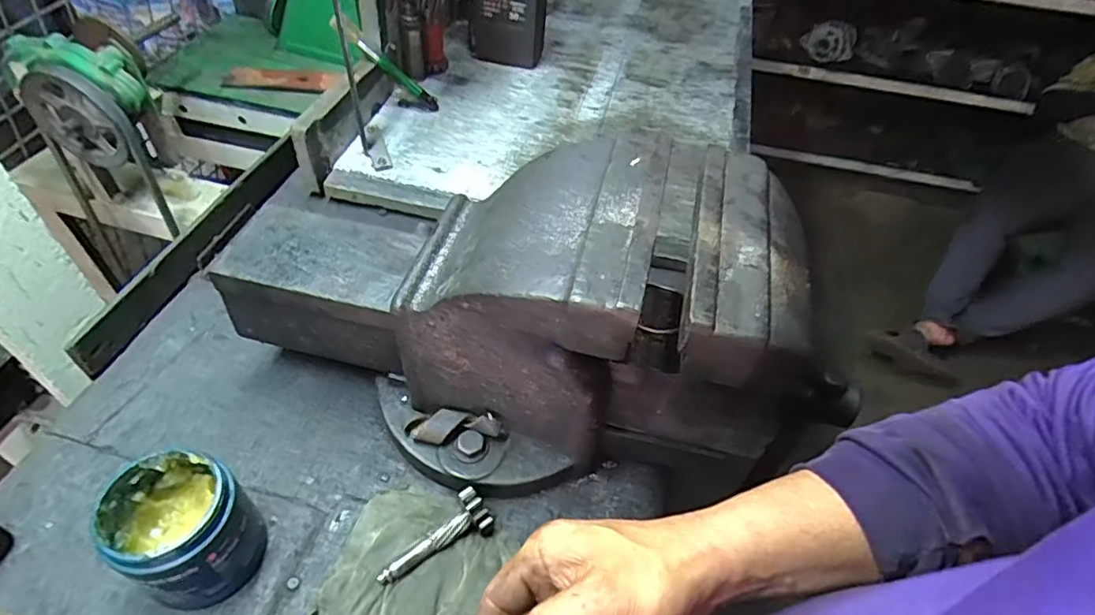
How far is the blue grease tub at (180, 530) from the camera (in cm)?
46.1
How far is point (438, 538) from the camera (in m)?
0.476
